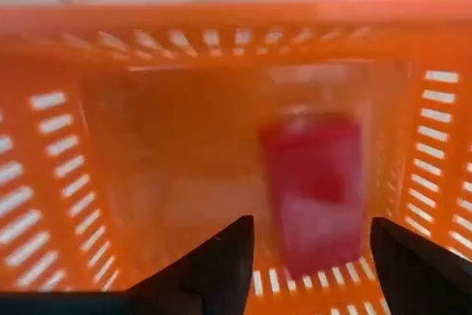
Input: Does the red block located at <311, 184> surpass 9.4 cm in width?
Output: No
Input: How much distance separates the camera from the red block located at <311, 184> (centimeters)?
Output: The red block located at <311, 184> is at a depth of 12.2 cm.
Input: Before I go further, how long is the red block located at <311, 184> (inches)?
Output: Taking its longest dimension, the red block located at <311, 184> measures about 2.6 in.
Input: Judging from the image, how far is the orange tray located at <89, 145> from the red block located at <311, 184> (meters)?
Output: The estimated distance from the red block located at <311, 184> to the orange tray located at <89, 145> is 0.082 m.
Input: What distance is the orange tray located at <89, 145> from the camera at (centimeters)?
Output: The estimated depth of the orange tray located at <89, 145> from the camera is 11.1 cm.
